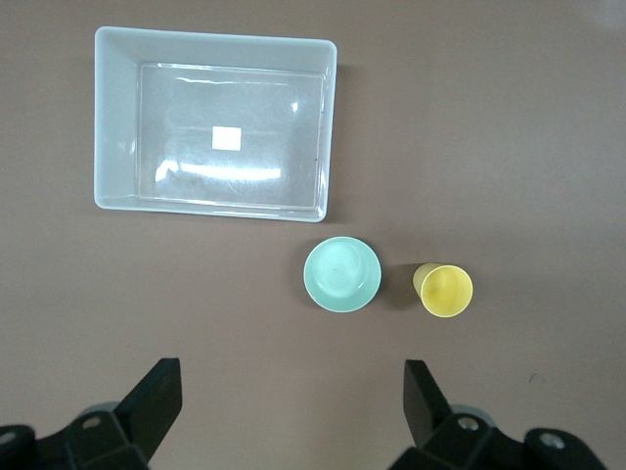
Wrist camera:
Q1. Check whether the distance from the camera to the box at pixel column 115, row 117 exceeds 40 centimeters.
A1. Yes

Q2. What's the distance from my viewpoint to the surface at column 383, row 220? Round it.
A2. Around 62 centimeters

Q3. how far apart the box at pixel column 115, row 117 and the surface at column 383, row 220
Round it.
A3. Around 44 centimeters

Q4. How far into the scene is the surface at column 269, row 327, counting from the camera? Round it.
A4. Around 64 centimeters

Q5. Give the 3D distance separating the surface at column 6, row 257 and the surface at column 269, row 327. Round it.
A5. Around 45 centimeters

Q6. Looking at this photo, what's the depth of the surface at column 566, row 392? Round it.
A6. Around 66 centimeters

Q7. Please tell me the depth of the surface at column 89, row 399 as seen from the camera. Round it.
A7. Around 66 centimeters

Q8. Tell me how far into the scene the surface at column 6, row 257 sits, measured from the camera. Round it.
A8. Around 63 centimeters

